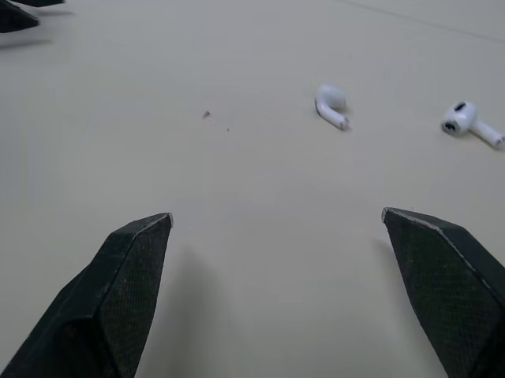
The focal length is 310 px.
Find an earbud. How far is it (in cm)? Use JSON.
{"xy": [330, 98], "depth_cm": 17.5}
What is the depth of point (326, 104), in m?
0.17
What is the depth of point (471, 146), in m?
0.16
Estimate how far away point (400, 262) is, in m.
0.09
